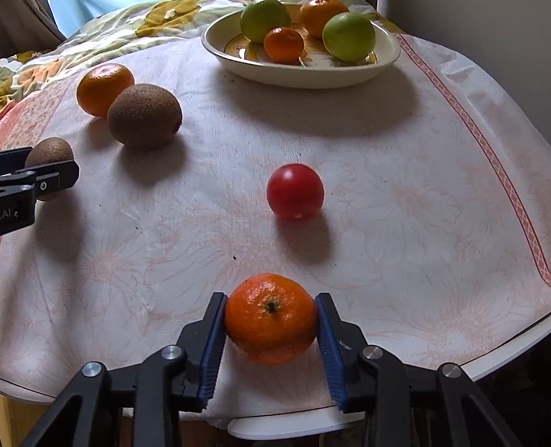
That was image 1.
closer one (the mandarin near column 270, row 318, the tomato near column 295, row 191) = The mandarin
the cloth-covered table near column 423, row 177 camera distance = 0.17 metres
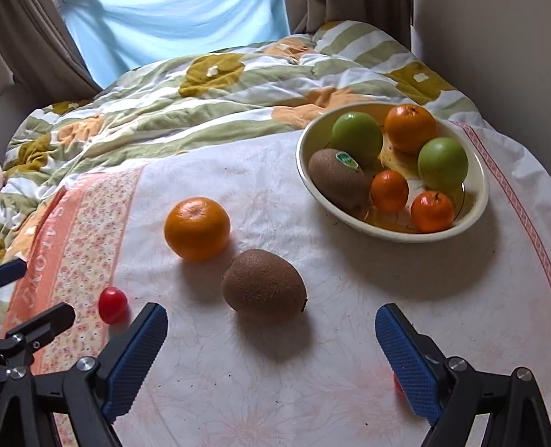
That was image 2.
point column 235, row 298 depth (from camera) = 0.18 metres
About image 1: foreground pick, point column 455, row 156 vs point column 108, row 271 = Point column 108, row 271
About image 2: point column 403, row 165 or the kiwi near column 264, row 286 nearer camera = The kiwi near column 264, row 286
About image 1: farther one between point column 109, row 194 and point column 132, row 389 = Point column 109, row 194
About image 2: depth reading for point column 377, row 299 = 0.20 metres
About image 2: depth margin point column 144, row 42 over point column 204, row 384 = 0.92 metres
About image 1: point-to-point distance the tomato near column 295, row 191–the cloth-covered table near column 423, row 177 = 0.10 metres
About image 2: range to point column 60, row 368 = 0.19 metres
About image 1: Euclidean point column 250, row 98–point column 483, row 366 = 0.25 metres
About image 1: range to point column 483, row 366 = 0.10 metres
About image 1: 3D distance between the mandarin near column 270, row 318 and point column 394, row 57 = 0.23 metres
